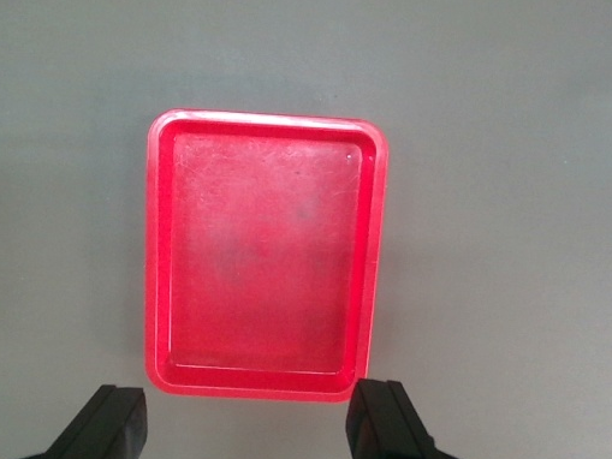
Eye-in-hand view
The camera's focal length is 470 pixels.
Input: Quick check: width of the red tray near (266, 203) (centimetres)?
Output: About 26.3cm.
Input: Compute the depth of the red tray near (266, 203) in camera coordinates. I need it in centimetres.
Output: About 54.9cm.
